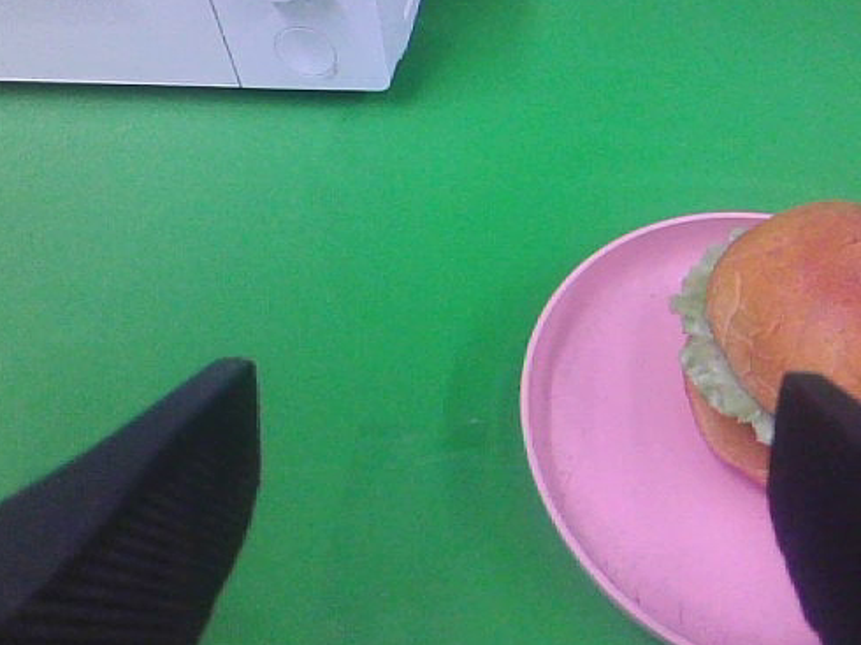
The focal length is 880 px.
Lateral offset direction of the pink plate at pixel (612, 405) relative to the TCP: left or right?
I'd say right.
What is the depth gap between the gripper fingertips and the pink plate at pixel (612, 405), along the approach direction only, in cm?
Estimated 23.0 cm.
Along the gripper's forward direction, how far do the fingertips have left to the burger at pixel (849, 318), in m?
Still 0.165 m.
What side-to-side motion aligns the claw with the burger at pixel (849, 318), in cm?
Should be 11.5 cm to the right.
